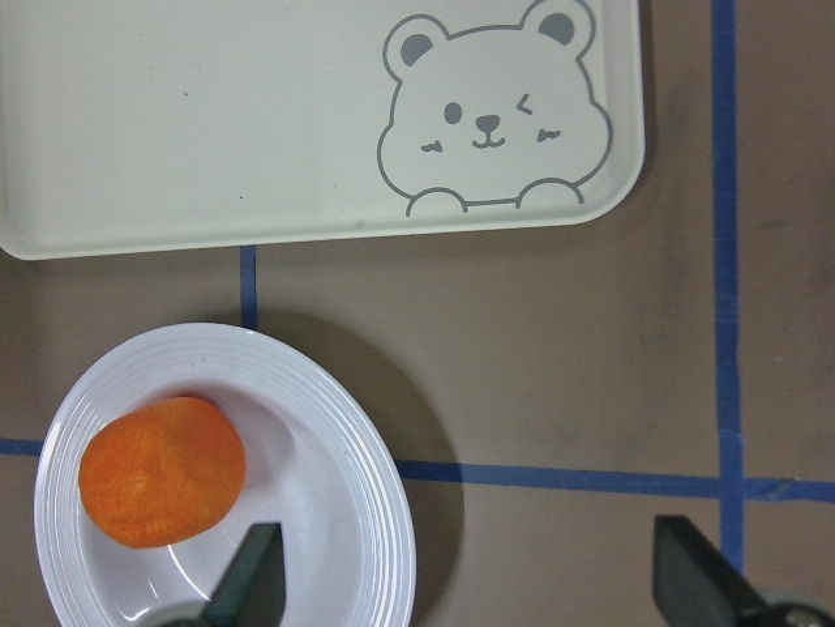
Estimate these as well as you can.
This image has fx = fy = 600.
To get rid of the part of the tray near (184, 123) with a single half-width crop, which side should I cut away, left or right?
Left

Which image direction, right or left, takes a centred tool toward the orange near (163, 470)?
Left

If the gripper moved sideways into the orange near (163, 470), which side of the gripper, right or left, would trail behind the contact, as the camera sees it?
Right

